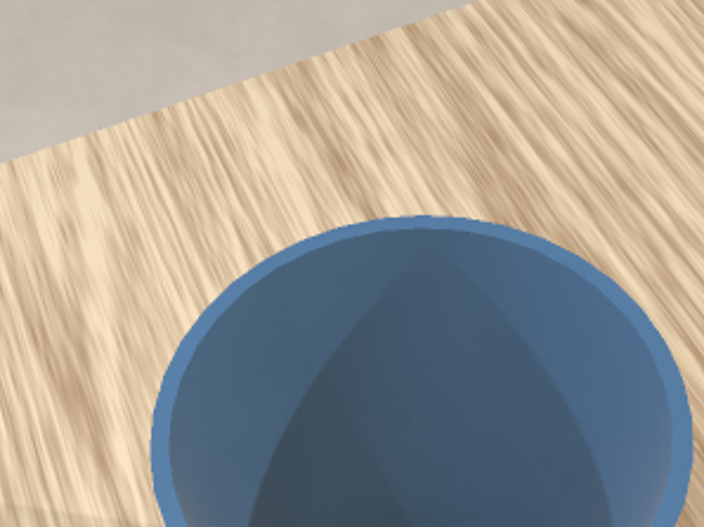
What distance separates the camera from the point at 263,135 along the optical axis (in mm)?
396

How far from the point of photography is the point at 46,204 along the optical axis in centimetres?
38.5

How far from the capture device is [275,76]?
0.413 metres

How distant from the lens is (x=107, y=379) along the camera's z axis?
1.117 ft

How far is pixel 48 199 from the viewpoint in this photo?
1.266 feet

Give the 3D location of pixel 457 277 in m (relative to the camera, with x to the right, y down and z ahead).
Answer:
(0.019, 0.003, 0.227)

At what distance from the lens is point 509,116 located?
1.285ft

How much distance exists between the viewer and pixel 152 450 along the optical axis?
7.70 inches

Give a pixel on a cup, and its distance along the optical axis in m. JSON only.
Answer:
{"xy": [426, 495], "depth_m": 0.273}

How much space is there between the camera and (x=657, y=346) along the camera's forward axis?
7.88 inches

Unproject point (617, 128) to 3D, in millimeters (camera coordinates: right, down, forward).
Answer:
(80, -40, 384)
